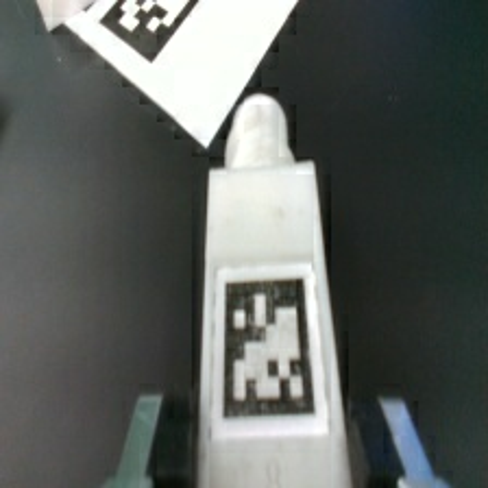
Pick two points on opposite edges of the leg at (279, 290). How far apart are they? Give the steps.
Physical span ≈ 2.7 cm
Opposite edges: (203, 290), (327, 290)
Span in pixels = 327 − 203 = 124 px
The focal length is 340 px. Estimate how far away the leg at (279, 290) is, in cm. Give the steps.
Depth = focal length × physical span / span in pixels = 340 × 2.7 / 124 = 7.4 cm
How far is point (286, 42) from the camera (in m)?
0.17
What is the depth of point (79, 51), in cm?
19.3
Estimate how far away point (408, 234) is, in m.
0.12
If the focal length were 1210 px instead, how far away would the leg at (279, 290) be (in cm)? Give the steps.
Depth = focal length × physical span / span in pixels = 1210 × 2.7 / 124 = 26.3 cm
